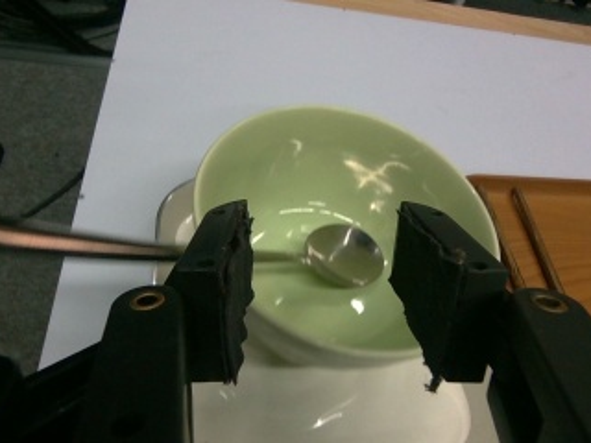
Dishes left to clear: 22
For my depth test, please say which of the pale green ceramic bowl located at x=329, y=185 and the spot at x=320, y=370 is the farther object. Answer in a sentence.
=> The pale green ceramic bowl located at x=329, y=185 is deeper.
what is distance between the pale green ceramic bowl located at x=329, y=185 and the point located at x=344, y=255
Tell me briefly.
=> Best guess: 3.8 centimetres.
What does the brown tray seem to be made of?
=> wood
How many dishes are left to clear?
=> 22 dishes
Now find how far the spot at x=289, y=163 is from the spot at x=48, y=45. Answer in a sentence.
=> My estimate is 126.5 centimetres.
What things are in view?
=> A green bowl, a spoon, a white dish, a brown tray, a white tabletop and black gripper fingers are in view.
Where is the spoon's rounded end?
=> inside the bowl
